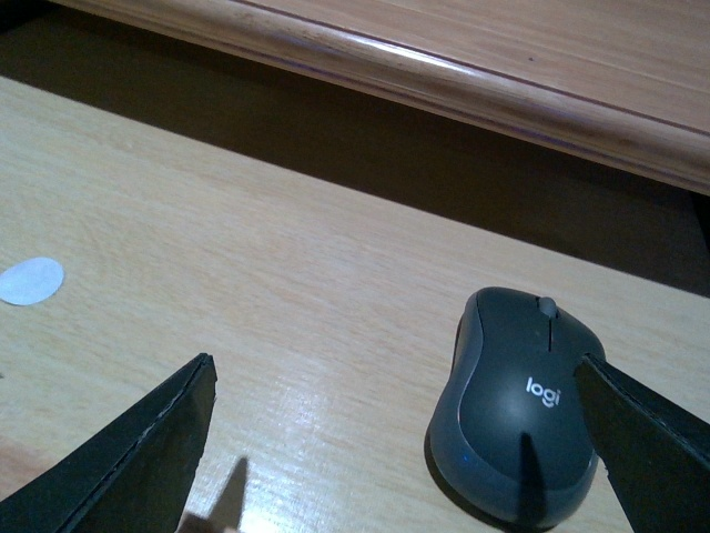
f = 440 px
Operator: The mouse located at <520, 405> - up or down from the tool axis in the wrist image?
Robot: Down.
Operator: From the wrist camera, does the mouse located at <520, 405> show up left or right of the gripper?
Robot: Right.
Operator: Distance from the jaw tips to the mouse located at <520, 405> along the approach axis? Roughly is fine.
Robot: 27 mm.
